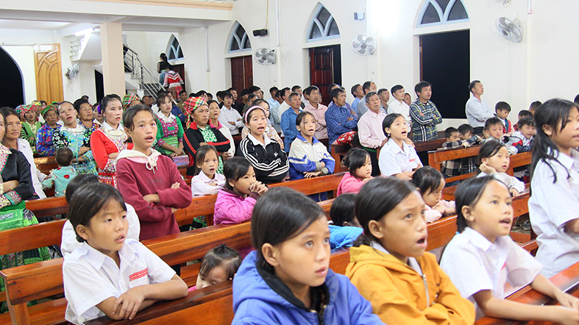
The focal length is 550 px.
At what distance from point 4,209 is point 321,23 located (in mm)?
9785

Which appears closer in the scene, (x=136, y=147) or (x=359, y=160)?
(x=136, y=147)

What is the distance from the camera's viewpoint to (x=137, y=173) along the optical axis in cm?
299

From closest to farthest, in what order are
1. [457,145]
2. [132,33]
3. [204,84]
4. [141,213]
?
[141,213], [457,145], [204,84], [132,33]

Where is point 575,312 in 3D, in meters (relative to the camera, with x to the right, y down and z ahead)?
(0.92, 0.48, 1.79)

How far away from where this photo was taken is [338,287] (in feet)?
4.81

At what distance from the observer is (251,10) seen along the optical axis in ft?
44.3

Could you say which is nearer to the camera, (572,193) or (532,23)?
(572,193)

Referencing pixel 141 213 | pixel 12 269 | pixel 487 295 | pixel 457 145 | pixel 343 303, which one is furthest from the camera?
pixel 457 145

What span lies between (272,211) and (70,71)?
16.0m

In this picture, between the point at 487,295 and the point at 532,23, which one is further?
the point at 532,23

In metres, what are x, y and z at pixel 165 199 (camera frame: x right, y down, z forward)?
(-0.68, 0.20, 2.96)

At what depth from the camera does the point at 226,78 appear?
48.2 ft

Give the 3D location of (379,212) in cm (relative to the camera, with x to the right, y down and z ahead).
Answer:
(27, 15, 168)

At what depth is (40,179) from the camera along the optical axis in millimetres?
4938

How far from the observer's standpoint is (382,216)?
168 cm

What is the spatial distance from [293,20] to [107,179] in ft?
31.4

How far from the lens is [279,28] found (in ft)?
42.4

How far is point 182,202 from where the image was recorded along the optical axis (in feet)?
10.0

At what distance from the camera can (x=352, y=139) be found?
7.44 m

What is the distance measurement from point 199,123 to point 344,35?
7.08 m

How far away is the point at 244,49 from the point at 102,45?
142 inches

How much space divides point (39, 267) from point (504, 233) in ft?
6.22
